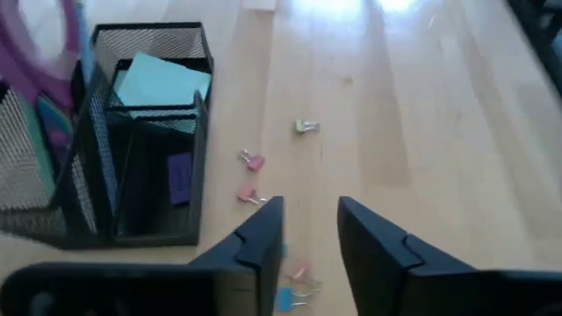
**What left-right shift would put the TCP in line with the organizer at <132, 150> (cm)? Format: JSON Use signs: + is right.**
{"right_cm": -13.8}

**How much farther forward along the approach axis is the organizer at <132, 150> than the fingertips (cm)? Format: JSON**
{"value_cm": 12.9}

